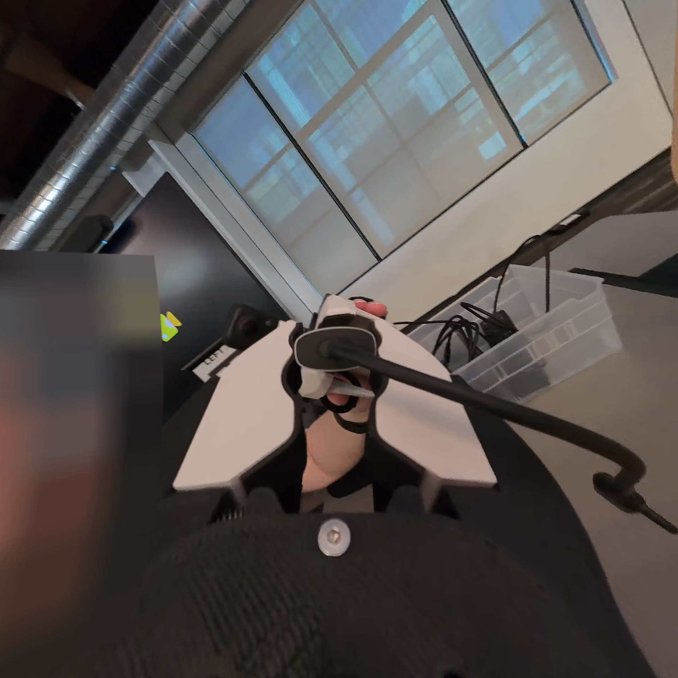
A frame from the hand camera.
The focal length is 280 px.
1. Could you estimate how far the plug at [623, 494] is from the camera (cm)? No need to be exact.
8 cm.
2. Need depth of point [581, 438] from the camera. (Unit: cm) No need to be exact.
7 cm.
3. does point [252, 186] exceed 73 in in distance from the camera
Yes.
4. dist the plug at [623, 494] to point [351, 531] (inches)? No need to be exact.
4 in.
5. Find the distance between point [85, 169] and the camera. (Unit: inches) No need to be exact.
83 in.
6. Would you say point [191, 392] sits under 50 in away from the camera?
No.
